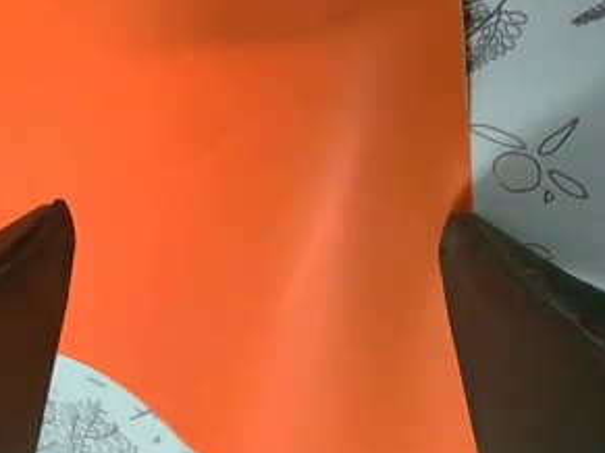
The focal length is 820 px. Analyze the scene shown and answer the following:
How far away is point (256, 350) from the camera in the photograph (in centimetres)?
20.8

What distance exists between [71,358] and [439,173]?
0.163 metres

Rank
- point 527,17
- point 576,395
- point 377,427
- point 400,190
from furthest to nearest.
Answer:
point 377,427 > point 400,190 > point 527,17 > point 576,395

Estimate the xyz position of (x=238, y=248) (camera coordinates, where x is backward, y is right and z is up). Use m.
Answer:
(-0.189, -0.015, -0.005)

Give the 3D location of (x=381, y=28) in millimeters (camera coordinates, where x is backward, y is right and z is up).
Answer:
(-137, 13, 34)

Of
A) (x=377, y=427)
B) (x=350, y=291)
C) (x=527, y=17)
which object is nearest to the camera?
(x=527, y=17)

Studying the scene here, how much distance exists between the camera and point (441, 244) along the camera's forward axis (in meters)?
0.155

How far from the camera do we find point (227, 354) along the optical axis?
21.6 centimetres

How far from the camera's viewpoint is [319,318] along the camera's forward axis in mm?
188

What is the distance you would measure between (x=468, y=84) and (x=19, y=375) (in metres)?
0.084

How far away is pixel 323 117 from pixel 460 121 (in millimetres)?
28

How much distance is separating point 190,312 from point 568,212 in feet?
0.356

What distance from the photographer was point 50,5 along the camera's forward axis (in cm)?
17.8

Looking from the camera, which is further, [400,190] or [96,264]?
[96,264]

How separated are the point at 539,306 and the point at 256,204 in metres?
0.086

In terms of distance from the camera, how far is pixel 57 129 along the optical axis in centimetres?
20.3

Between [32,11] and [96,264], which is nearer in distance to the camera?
[32,11]

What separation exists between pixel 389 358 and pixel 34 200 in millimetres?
110

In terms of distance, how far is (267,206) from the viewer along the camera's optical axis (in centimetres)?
17.6

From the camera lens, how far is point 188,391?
0.237 meters

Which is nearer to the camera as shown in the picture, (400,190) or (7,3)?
(400,190)

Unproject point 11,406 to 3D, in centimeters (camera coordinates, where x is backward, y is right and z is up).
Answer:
(-11.8, -4.2, -2.5)

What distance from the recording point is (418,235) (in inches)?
6.22
